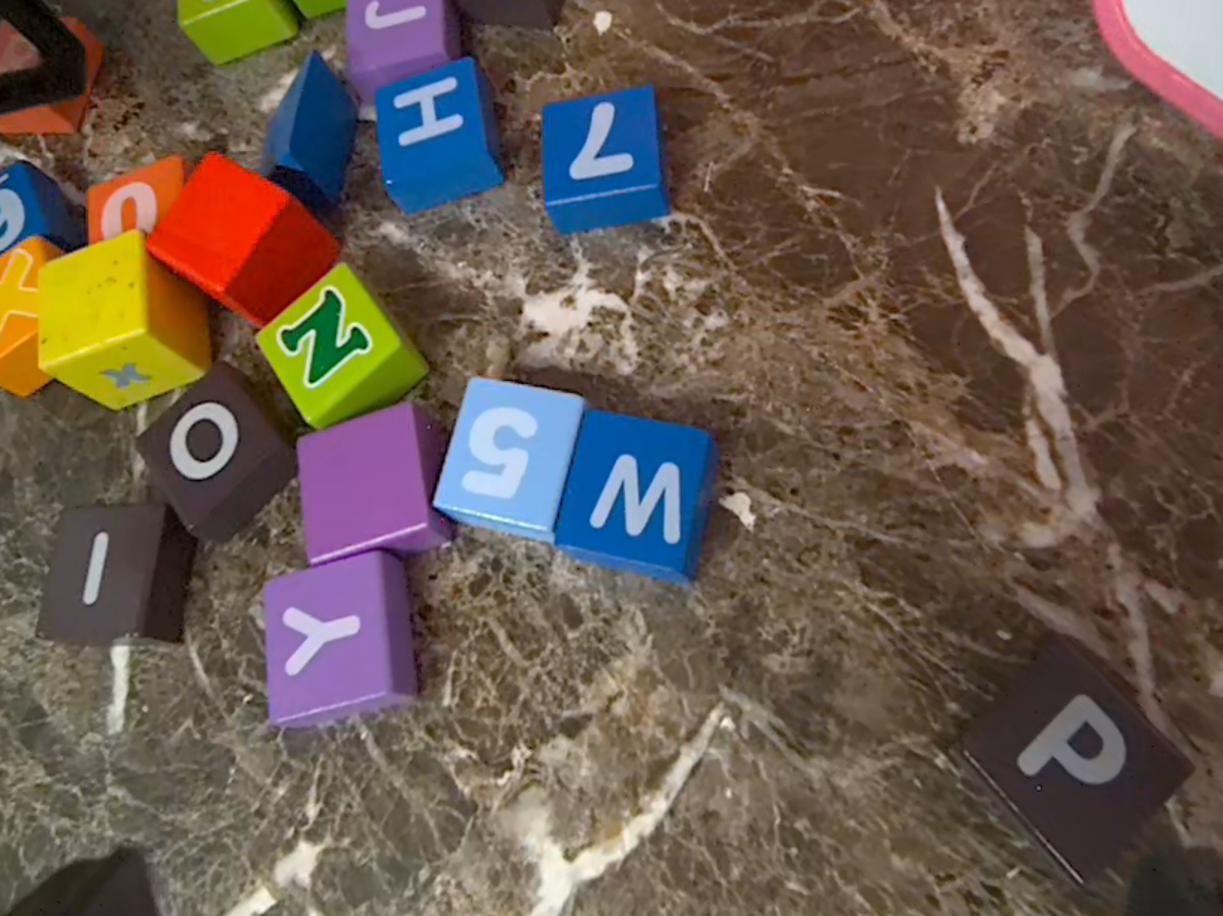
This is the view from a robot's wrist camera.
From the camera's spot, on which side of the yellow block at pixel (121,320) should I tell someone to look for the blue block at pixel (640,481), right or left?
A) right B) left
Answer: A
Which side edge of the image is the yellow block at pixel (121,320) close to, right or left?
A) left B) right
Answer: A
